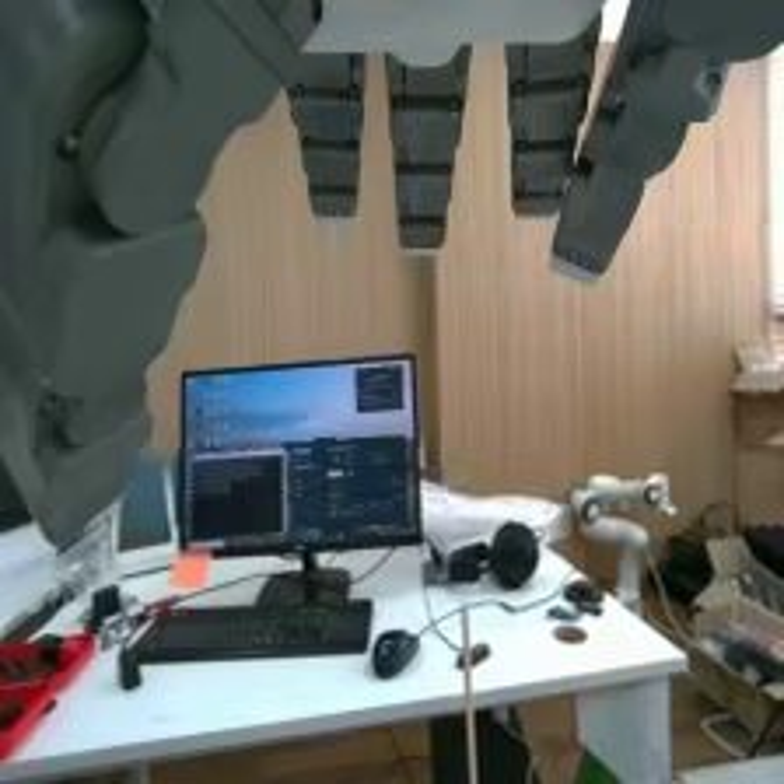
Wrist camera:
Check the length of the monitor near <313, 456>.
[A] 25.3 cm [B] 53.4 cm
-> B
